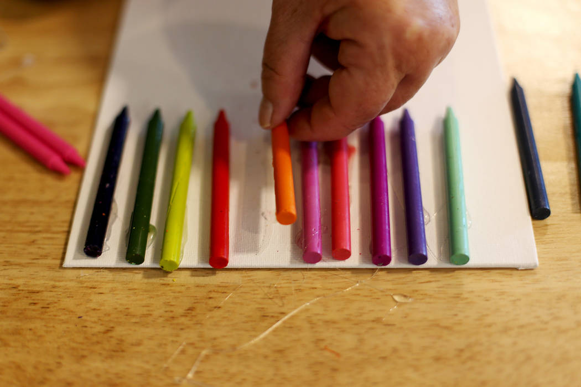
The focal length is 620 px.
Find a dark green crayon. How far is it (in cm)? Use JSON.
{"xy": [145, 192], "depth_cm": 29.1}
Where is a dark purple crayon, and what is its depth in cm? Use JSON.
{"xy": [413, 192], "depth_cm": 28.4}
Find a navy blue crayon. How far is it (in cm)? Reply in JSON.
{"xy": [106, 187], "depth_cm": 29.3}
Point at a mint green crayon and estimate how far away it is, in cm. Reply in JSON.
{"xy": [455, 192], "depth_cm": 28.5}
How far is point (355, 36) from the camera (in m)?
0.247
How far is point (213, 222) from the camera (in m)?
0.282
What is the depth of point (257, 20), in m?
0.360
